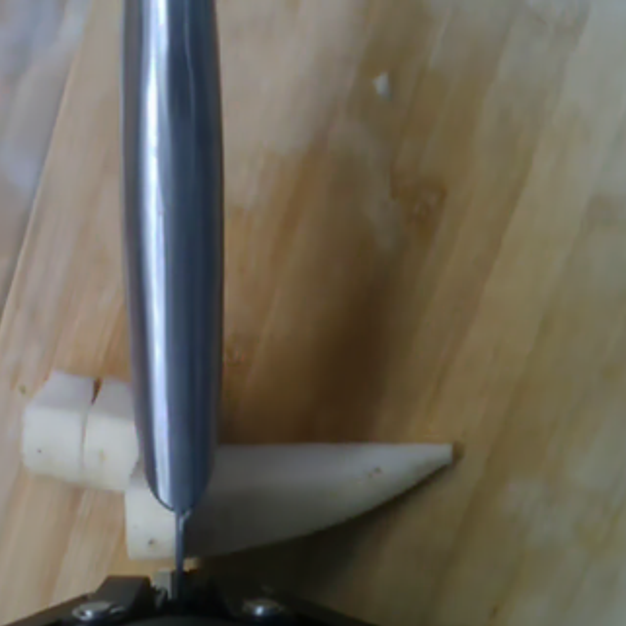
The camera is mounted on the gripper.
Q1. Suppose the white radish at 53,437 and a cup placed at the exact middle of the image trade positions. Which way does the cup travel, right or left?
A1. Left

Q2. Which way should a virtual pan shift the view, left or right, so that the wooden cutting board at 521,231 drifts toward the centre?
A2. Right

